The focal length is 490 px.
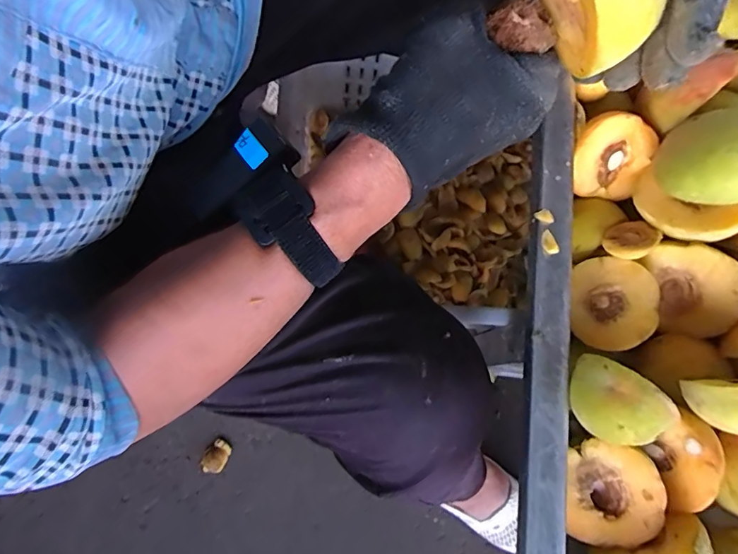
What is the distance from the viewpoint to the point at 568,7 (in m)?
0.242

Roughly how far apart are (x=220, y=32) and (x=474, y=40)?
18.4 cm

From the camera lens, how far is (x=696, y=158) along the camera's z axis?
0.297 metres

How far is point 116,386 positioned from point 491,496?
0.553 metres

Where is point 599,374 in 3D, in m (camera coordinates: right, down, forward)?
(0.127, 0.054, 0.279)

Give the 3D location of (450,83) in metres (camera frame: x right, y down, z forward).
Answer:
(0.040, -0.096, 0.246)

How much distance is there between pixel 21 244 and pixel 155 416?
0.110 meters

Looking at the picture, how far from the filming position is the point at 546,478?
0.284 meters

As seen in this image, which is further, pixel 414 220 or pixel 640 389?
pixel 414 220

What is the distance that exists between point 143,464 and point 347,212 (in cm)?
61.7

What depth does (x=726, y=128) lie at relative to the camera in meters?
0.288

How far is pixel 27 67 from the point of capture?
18.5 centimetres

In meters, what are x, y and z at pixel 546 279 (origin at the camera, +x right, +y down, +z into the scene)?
(0.108, 0.002, 0.306)

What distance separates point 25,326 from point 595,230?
0.338 meters

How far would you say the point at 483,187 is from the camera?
2.457 feet

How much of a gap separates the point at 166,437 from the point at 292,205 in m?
0.588

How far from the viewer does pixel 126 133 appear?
0.870ft

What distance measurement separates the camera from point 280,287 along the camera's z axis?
251 millimetres

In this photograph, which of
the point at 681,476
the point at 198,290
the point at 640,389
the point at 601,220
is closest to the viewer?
the point at 198,290

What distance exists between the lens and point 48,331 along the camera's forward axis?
0.210 metres

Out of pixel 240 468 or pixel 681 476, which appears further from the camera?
pixel 240 468

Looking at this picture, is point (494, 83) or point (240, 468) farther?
point (240, 468)

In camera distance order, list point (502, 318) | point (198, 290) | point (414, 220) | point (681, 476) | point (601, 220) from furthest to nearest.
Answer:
point (414, 220)
point (502, 318)
point (601, 220)
point (681, 476)
point (198, 290)
